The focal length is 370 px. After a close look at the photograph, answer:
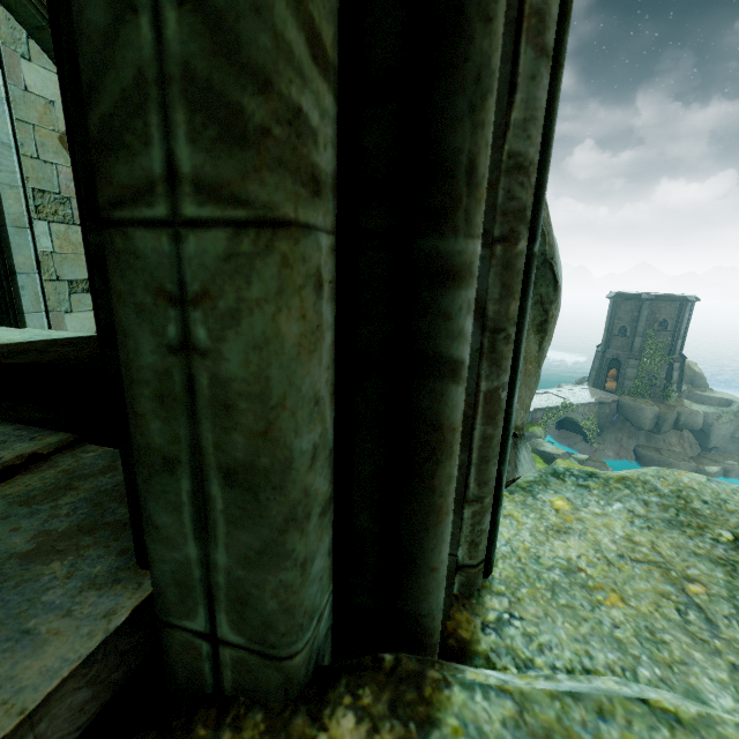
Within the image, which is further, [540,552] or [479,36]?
[540,552]

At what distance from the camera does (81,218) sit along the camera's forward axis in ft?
4.71

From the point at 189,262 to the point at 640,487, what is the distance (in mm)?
1613

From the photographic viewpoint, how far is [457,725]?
58 centimetres

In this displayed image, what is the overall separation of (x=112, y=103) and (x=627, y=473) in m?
1.79

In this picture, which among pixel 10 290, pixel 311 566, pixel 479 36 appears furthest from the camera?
pixel 10 290

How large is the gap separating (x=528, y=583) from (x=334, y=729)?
25.2 inches

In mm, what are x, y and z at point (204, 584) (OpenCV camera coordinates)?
(-267, 349, 599)

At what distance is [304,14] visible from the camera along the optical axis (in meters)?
0.41

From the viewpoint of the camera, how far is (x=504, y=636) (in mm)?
857

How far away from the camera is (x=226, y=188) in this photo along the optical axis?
0.43m

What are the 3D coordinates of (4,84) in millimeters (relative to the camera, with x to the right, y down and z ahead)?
(-7457, -5807, 7539)

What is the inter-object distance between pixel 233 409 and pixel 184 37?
1.41 ft

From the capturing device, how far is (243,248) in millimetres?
445

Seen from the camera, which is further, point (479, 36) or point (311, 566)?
point (311, 566)

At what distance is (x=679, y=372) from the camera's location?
34688mm

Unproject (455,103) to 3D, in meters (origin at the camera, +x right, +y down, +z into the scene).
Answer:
(0.11, -0.35, 0.48)

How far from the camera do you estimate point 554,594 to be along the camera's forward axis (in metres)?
0.97

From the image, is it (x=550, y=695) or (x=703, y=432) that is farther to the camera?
(x=703, y=432)

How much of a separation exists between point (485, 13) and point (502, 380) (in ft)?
2.01

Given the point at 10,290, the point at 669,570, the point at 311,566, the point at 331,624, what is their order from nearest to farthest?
1. the point at 311,566
2. the point at 331,624
3. the point at 669,570
4. the point at 10,290

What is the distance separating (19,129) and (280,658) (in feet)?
38.5

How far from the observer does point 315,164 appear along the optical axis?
48cm
